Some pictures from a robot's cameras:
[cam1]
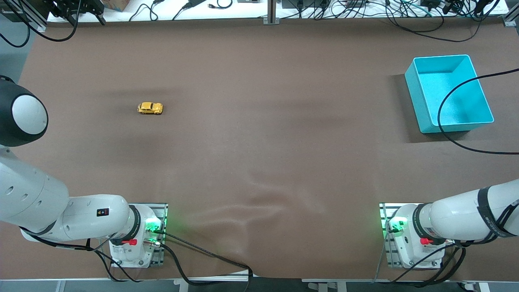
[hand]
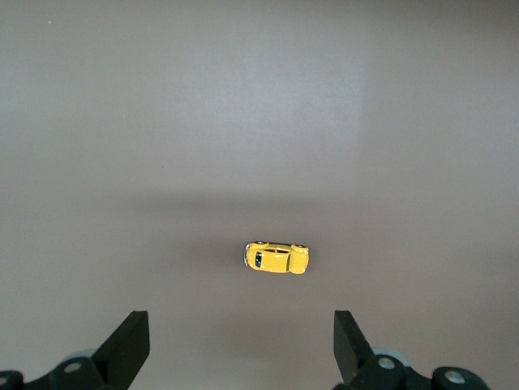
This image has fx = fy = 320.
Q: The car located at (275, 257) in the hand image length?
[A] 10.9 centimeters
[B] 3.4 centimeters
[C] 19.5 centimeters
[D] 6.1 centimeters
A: A
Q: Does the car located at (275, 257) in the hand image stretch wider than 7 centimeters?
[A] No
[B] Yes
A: A
